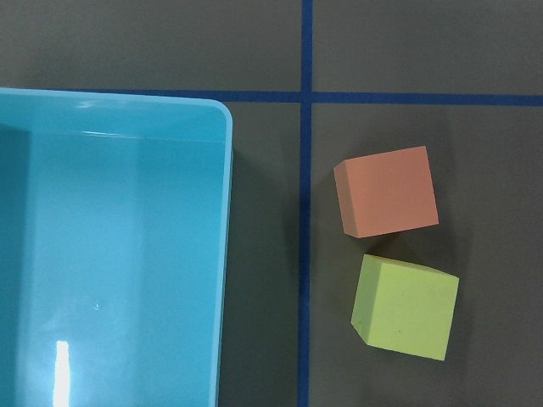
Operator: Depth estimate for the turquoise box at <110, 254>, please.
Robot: It's about 358mm away.
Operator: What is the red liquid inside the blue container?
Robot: There's no red liquid; it looks empty.
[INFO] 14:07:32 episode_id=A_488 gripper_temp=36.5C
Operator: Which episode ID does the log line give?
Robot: A_488
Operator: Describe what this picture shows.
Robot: A light blue plastic container sits on a dark grey surface marked with blue lines, beside an orange-pink block and a yellow-green block.
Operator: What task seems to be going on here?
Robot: It looks like blocks are to be picked up and perhaps placed in the container.
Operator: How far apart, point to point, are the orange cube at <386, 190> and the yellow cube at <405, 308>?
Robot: I get 91mm.
